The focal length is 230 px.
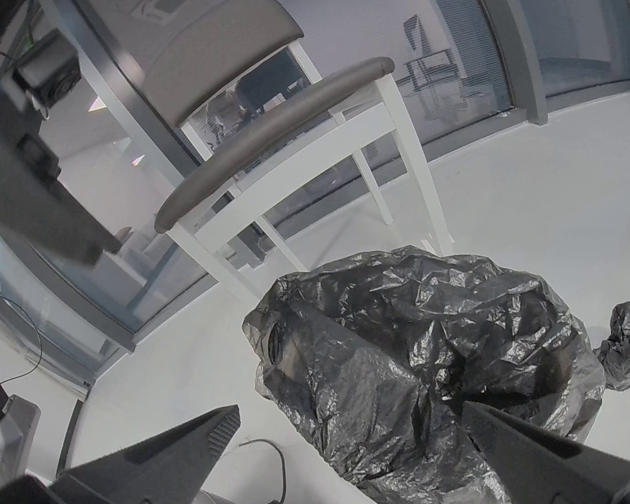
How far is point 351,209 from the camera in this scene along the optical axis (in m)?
1.001

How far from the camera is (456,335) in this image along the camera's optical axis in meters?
0.176

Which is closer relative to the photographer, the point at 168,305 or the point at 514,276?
the point at 514,276

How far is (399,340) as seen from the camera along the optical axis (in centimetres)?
20.7

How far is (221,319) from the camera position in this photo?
0.978m

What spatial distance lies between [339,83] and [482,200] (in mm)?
583

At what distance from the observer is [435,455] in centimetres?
8.7

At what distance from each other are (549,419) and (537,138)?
1106 mm

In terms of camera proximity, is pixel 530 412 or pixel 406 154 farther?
pixel 406 154

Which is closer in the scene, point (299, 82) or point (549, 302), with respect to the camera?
point (549, 302)

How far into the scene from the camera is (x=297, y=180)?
0.309 metres

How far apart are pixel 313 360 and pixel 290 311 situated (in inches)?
2.02

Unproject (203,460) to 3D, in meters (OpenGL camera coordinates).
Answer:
(-0.041, -0.068, -0.058)

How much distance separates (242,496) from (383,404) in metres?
0.538

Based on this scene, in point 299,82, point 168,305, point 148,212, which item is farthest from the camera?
point 168,305

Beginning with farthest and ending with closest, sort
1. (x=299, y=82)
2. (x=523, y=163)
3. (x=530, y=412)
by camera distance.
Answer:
(x=299, y=82) → (x=523, y=163) → (x=530, y=412)

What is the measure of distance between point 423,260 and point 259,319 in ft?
0.509

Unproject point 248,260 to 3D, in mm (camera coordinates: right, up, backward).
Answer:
(-312, -34, -1100)

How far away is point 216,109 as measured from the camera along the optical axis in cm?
91.8

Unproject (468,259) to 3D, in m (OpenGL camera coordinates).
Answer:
(0.134, -0.003, -0.182)

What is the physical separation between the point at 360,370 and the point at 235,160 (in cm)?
25.4

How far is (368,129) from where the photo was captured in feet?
0.949

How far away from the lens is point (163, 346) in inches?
47.18
